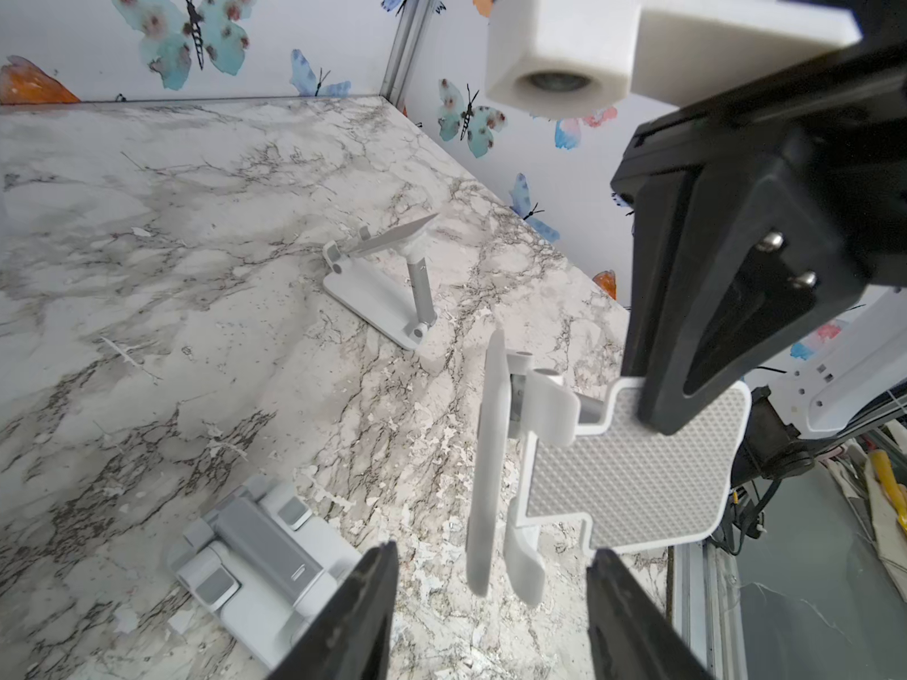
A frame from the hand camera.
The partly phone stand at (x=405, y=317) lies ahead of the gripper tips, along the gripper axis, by 31.2 cm.
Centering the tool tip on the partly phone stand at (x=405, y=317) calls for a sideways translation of 8.7 cm left.
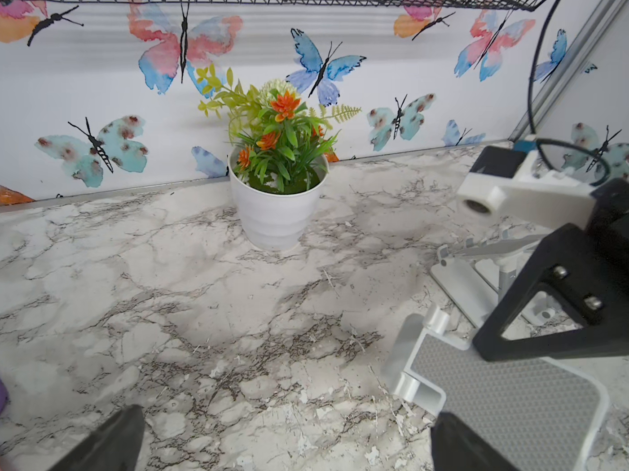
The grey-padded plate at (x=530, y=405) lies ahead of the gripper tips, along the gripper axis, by 5.0 cm.
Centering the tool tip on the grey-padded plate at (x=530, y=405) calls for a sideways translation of 13.7 cm right.
